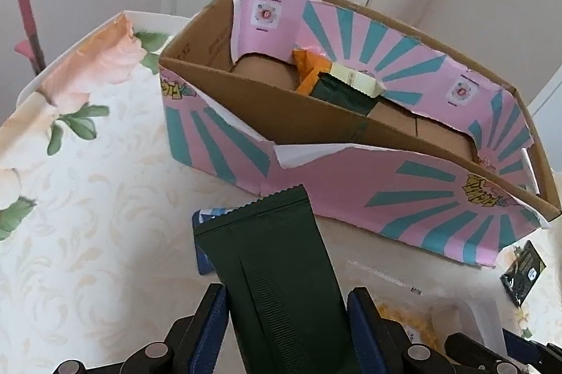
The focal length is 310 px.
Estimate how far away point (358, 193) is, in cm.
21.7
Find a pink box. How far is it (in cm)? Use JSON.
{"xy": [354, 149], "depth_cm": 16.8}
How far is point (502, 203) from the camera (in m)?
0.183
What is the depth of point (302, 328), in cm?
11.1
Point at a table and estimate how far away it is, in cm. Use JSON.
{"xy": [53, 209], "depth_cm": 19.3}
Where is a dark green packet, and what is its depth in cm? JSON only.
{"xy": [284, 304], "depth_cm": 11.5}
